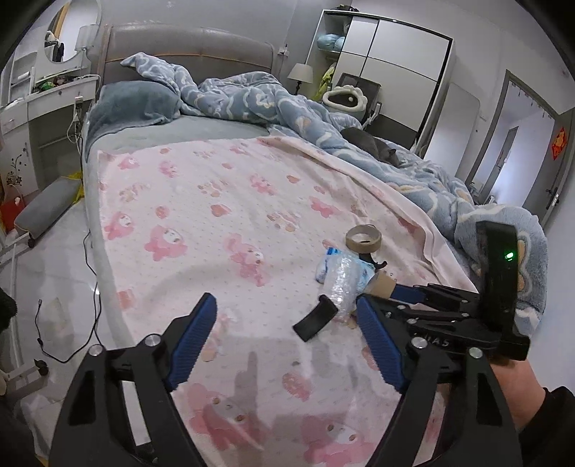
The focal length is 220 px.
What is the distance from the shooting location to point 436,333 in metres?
0.113

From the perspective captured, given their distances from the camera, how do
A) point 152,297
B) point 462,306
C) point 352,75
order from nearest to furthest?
point 462,306 < point 152,297 < point 352,75

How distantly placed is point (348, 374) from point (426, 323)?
0.089 m

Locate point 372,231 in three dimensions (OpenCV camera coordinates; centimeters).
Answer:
(12.9, -1.0, 31.1)

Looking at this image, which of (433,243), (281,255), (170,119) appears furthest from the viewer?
(170,119)

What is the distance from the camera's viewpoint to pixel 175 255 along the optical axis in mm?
231

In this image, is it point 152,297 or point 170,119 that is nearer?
point 152,297

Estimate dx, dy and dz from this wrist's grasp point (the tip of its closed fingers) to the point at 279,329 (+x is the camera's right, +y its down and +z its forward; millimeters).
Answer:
(-5, 51, 64)

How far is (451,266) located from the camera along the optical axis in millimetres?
301

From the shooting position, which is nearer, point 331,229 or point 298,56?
point 331,229

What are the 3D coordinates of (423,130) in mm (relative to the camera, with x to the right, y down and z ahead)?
(1271, -991, 1557)

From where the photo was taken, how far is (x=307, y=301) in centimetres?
22.8

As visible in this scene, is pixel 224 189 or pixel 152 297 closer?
pixel 152 297

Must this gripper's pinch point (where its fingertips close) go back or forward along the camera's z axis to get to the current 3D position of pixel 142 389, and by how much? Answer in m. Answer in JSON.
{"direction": "back", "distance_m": 0.087}

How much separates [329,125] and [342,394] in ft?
2.176

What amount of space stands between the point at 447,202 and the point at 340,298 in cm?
33.2

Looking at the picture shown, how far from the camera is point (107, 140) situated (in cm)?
46.1

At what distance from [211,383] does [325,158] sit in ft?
1.512

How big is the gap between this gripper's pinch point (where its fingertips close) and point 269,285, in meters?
0.105

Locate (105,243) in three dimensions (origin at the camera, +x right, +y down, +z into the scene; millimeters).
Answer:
(-240, 7, 223)

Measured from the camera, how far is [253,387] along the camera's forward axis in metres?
0.148

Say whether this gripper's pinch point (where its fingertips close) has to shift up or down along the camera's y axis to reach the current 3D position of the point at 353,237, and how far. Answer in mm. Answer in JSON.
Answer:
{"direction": "up", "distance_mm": 36}

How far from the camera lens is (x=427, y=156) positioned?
6.183ft

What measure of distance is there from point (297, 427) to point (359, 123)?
1559 millimetres

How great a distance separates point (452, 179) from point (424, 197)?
26.90 inches

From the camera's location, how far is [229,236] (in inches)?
10.88

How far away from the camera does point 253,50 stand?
4.527 feet
